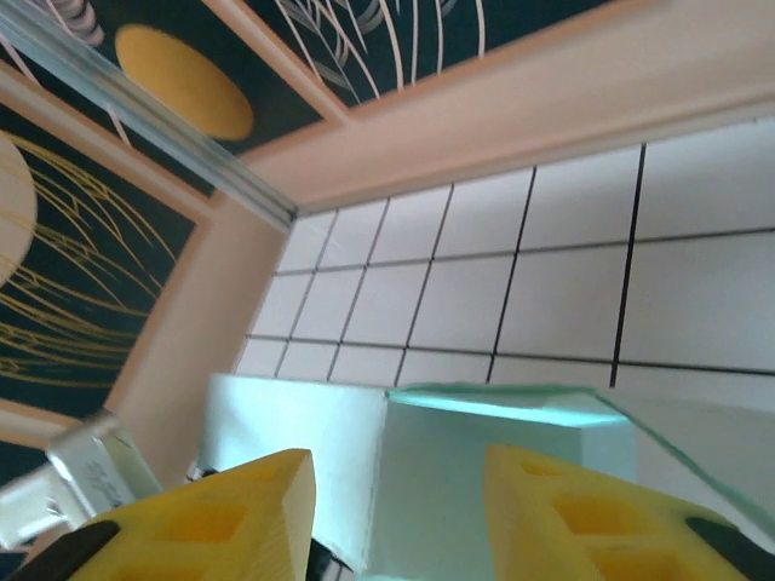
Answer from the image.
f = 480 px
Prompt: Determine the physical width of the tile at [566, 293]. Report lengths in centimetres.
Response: 9.1 cm.

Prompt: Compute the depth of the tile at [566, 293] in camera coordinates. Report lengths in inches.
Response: 15.4 in.

